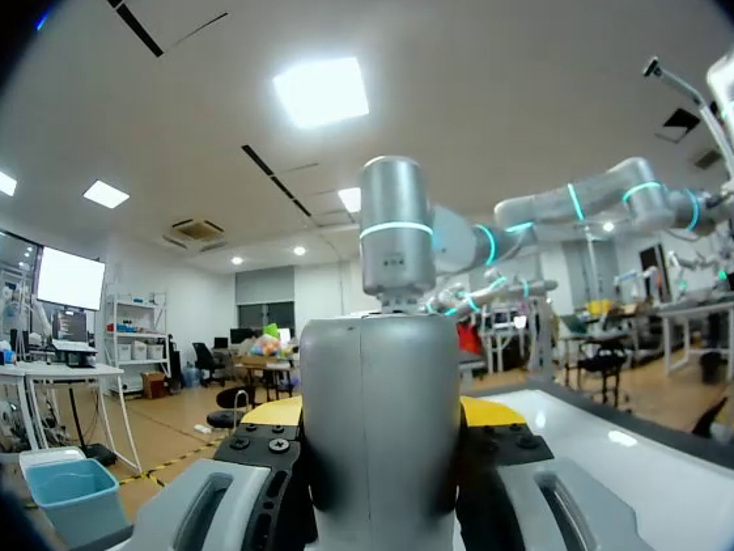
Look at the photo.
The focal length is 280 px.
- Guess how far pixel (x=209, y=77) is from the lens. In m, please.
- 1.338 m from the camera.
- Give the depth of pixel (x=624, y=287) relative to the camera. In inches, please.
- I'd say 134.9 in.
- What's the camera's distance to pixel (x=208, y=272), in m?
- 5.149 m or so.
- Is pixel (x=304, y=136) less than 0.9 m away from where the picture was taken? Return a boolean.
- false
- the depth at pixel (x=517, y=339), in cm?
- 438.8 cm from the camera.
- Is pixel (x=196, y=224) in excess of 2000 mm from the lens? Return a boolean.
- true
